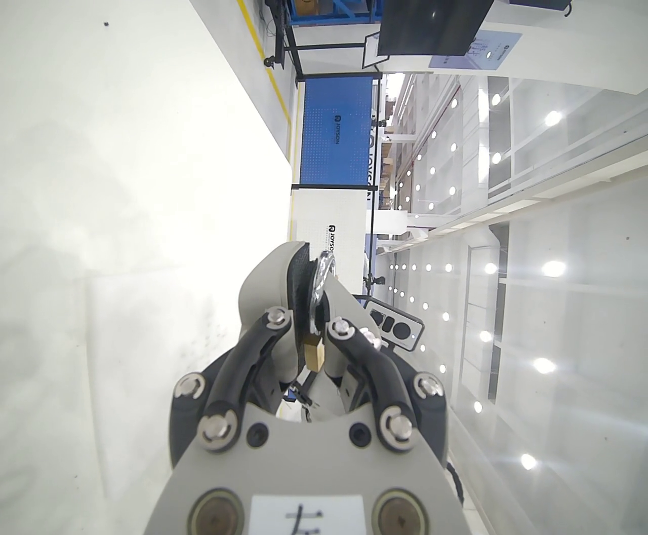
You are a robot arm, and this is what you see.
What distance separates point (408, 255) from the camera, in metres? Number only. 6.736
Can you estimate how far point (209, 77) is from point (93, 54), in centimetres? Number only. 15.1
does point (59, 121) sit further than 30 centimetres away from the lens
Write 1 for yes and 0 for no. 0
